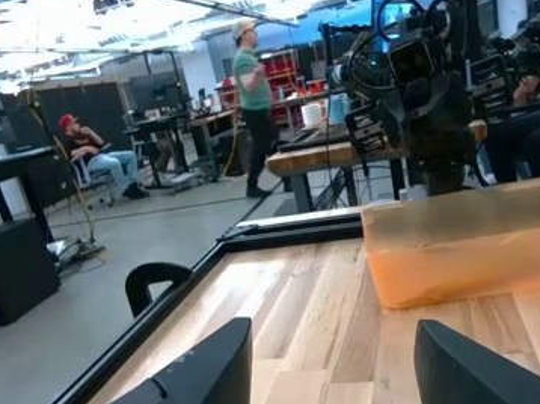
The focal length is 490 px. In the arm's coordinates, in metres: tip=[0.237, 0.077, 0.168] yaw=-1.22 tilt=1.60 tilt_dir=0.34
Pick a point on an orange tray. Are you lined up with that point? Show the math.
Orange tray: at (475, 241)
Going straight down, the gripper lands: below the image
Offset right in the image ≈ 0.145 m
Offset up in the image ≈ 0.368 m
Image right, in the arm's axes = (cos(yaw), sin(yaw)) = (cos(-1.22), sin(-1.22)) = (0.344, -0.939)
Image up, in the arm's axes = (-sin(yaw), cos(yaw)) = (0.939, 0.344)
Move = offset right × image right + offset up × image up = 0.145 × (0.344, -0.939) + 0.368 × (0.939, 0.344) = (0.395, -0.010) m
Goal = tip + move = (0.237, 0.077) + (0.395, -0.010) = (0.632, 0.067) m
Distance to move = √(0.395² + (-0.010)²) = 0.395 m
Lined up (within 0.02 m)? 0.395 ≥ 0.02, so no
